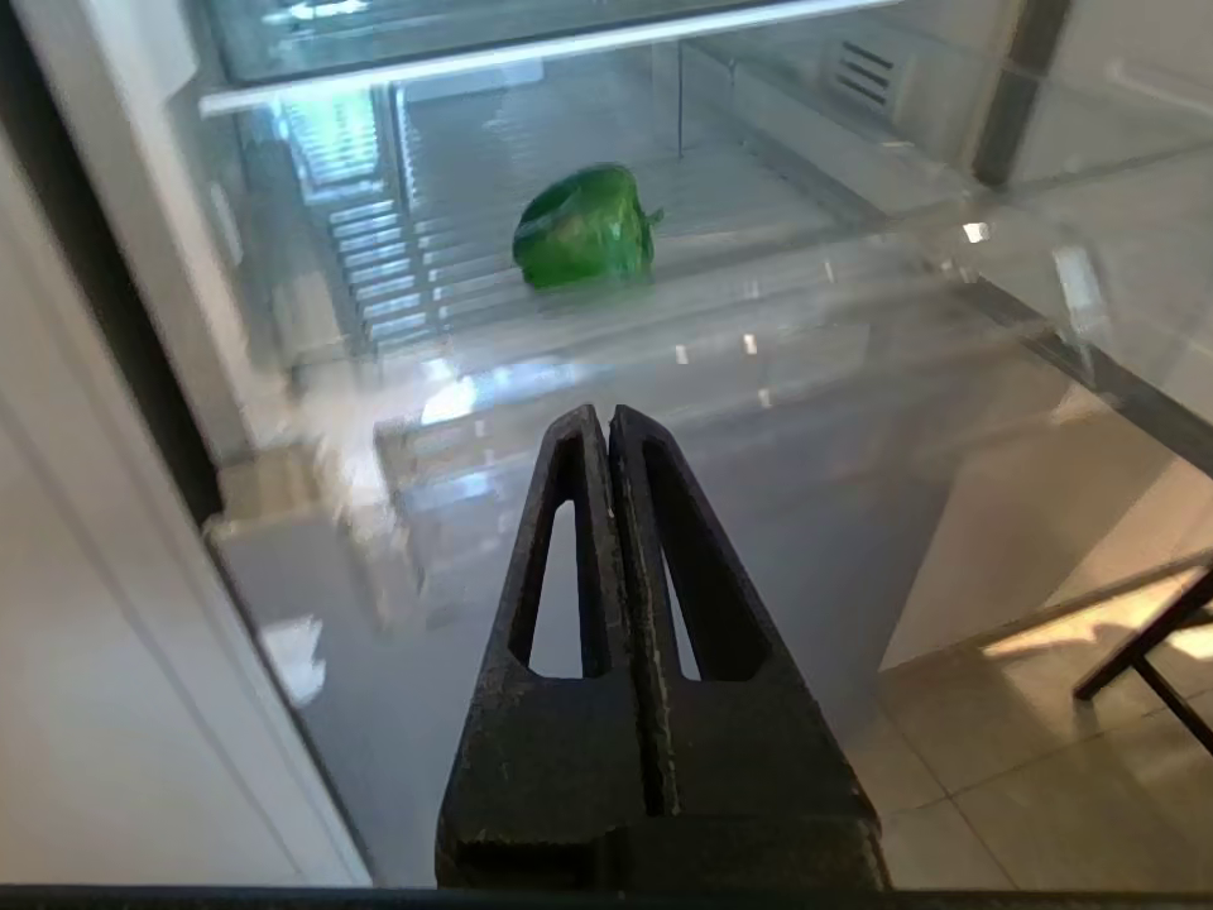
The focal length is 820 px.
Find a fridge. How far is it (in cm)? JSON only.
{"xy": [947, 229], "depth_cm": 36.5}
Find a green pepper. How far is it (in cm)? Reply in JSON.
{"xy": [581, 238], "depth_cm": 49.0}
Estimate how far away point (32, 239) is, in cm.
41.8
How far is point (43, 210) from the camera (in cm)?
41.3
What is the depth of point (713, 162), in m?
0.62
